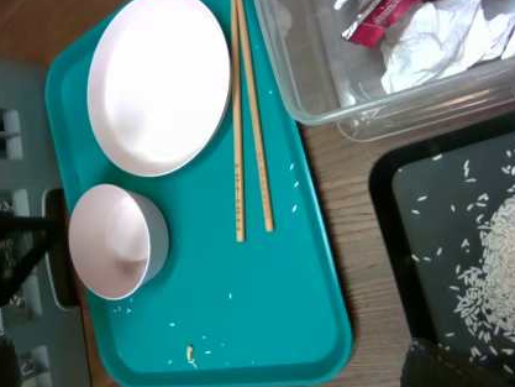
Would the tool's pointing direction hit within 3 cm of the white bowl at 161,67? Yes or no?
no
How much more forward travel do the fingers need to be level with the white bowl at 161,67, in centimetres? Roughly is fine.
37 cm
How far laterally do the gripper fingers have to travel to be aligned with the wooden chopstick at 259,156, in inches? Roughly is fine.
right by 2 in
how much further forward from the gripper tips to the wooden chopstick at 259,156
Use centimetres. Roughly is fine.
28 cm
